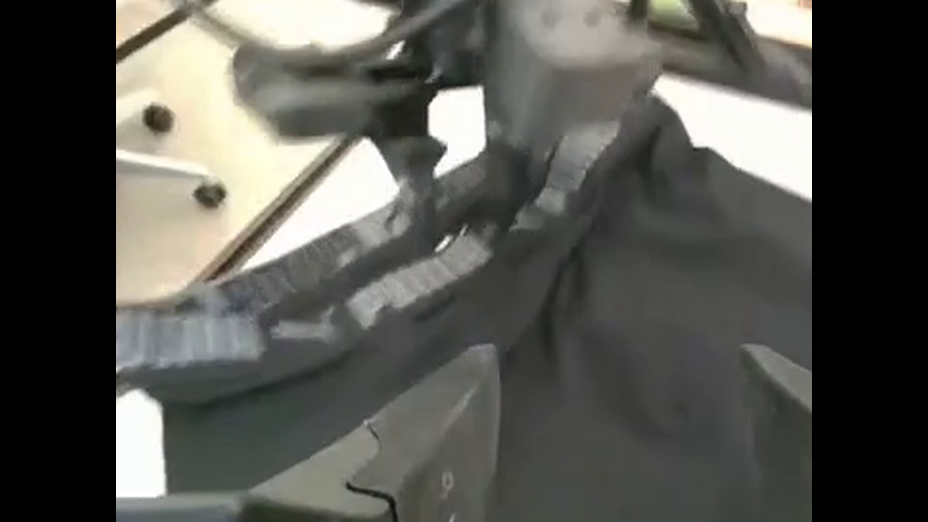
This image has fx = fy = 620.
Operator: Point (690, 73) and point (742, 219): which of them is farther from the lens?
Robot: point (690, 73)
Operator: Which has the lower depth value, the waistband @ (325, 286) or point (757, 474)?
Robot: point (757, 474)
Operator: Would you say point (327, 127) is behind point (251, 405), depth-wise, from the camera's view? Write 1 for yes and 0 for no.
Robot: 0
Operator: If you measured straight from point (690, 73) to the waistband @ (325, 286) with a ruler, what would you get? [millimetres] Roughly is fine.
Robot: 293 mm
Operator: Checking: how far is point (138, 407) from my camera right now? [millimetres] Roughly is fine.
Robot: 297 mm
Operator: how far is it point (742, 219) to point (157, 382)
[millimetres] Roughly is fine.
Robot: 311 mm
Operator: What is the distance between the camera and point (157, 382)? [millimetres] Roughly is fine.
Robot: 296 mm
